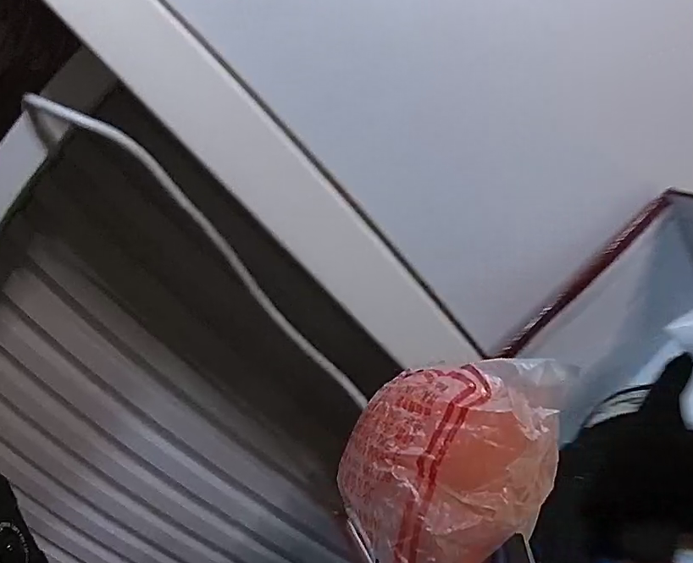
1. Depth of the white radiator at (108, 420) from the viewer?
Roughly 43.2 cm from the viewpoint.
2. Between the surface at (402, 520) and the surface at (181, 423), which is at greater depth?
I think the surface at (181, 423).
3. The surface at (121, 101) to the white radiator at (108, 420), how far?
The distance is about 28.3 cm.
